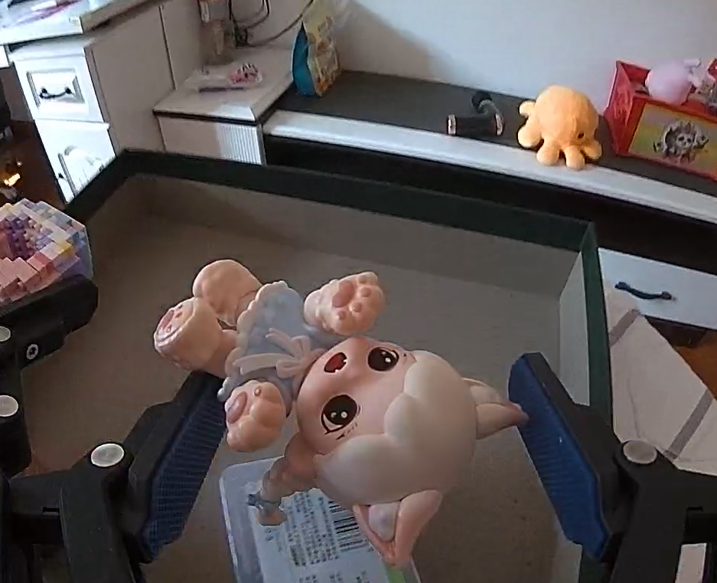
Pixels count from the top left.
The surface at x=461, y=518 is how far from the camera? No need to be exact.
7 in
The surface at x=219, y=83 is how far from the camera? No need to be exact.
41 in
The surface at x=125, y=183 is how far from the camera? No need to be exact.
11 in
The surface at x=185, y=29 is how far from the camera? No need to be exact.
40 in
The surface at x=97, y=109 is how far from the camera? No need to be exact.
34 in
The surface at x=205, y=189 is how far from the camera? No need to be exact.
10 in
